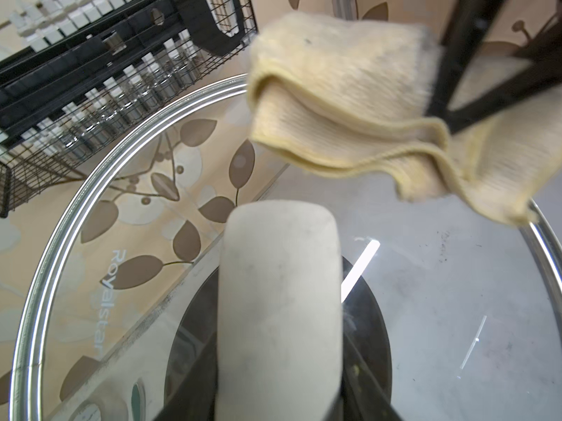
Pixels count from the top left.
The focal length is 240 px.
### Measured from the camera, is point (34, 367) farther than point (38, 164)?
No.

### Tell me the distance from the camera to point (36, 133). Answer in centimetres. Number only.
22.9

### Find the real distance, not the image one, between point (527, 376) and point (36, 133). Answer in centimetres. Number only.
58.1

### How far away from the viewer does point (283, 59) sit (centimetres)? Number only.
10.4

